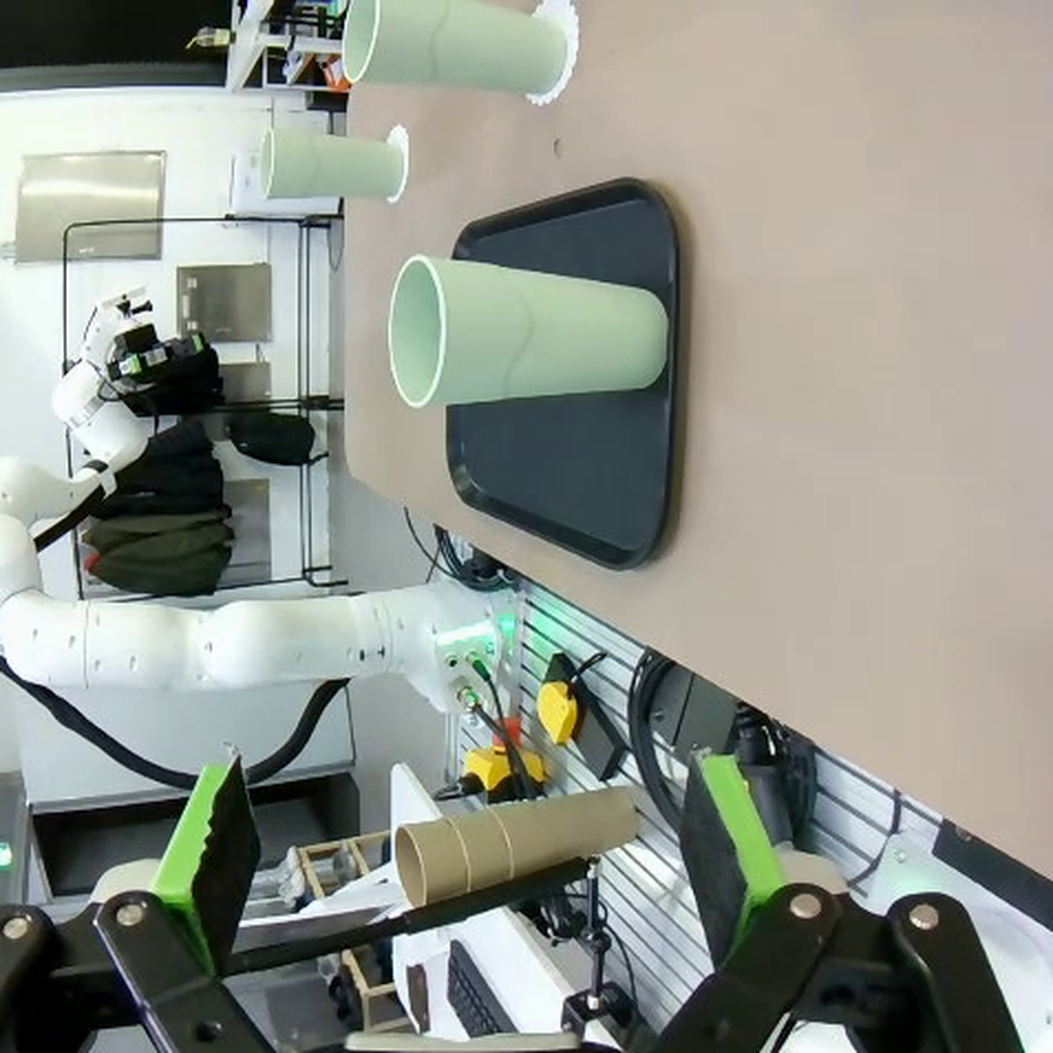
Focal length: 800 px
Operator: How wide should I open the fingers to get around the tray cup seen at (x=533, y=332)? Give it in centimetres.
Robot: 7.5cm
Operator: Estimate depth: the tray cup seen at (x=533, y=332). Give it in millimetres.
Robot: 426mm
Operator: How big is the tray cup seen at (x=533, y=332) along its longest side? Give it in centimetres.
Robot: 17.2cm
